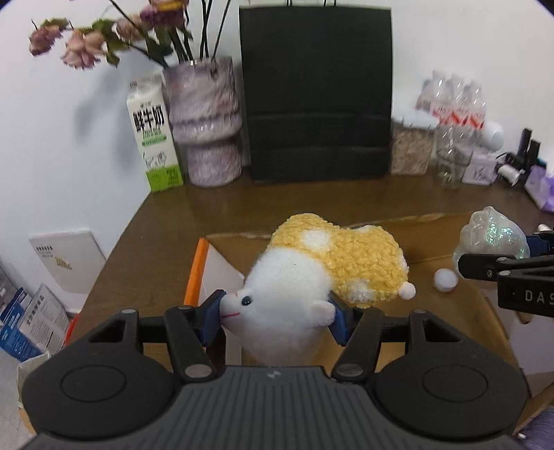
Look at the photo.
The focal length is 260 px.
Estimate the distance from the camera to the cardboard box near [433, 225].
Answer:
252 mm
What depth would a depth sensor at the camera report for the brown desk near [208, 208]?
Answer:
427 mm
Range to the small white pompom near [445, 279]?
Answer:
245 mm
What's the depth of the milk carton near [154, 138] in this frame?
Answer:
431 mm
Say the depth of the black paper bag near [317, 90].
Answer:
376 mm
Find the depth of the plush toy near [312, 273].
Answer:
140 mm
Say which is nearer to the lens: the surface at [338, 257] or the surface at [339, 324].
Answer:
the surface at [339, 324]
